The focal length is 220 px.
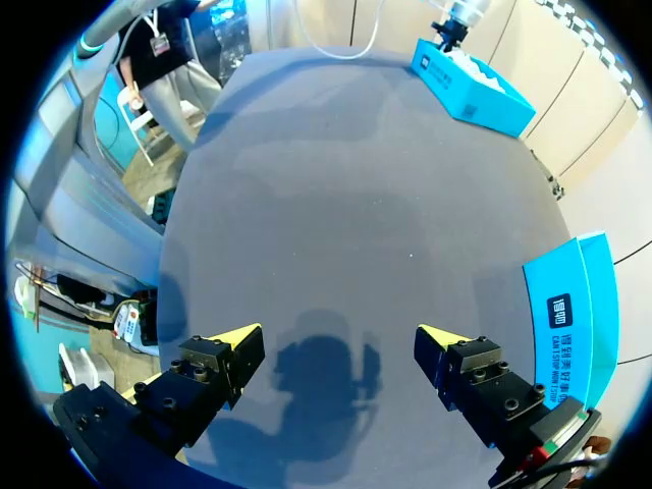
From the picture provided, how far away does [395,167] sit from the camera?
35.0 centimetres

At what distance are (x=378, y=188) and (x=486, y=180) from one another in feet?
0.848

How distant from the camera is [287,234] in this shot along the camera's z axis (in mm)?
294

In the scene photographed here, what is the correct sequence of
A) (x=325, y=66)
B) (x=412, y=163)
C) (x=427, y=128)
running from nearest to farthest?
1. (x=412, y=163)
2. (x=427, y=128)
3. (x=325, y=66)

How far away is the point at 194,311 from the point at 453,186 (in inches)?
18.81

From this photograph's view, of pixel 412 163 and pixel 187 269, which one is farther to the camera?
pixel 412 163

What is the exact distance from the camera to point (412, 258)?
293 millimetres

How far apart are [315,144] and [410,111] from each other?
0.267 metres

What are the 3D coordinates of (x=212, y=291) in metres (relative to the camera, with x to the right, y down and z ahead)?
(-0.180, 0.058, 0.258)

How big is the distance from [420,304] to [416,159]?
0.263 meters

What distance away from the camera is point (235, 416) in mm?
200

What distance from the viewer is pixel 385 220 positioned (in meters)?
0.311

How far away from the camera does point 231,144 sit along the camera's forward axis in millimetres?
354

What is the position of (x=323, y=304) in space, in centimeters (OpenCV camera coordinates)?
(-2.2, 6.8, 26.5)

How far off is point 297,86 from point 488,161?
1.715 ft

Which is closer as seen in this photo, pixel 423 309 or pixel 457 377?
pixel 457 377

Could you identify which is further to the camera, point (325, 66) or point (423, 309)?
point (325, 66)

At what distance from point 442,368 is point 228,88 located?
2.528ft

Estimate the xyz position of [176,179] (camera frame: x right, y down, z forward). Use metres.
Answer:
(-1.247, -0.539, 1.214)

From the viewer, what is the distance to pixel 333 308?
0.866 feet

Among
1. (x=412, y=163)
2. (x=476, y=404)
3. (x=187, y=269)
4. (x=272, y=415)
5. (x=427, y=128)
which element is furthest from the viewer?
(x=427, y=128)

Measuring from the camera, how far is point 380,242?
298 mm

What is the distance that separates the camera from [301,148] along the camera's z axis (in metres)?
0.353
